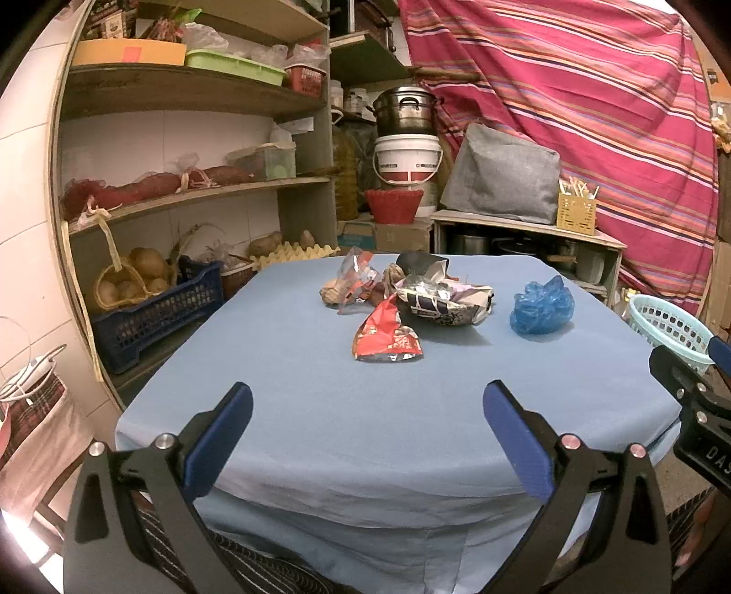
> Along the viewing direction, how far away is the red wrapper? Reply in plain English.
That's 31.5 centimeters.
> how far the dark blue crate @ (156, 315) from the surface at (312, 136)
Reply in plain English.
About 80.3 centimeters.
> is there a blue-clothed table here
Reply YES or NO.
YES
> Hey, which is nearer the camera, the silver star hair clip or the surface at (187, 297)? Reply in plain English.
I can't see the silver star hair clip here.
> Find the crumpled blue plastic bag and give the pixel.
(542, 309)
> Find how much deeper the surface at (265, 155) is than the surface at (246, 313) in this image. Reply in plain English.
The surface at (265, 155) is 26.9 centimeters farther back.
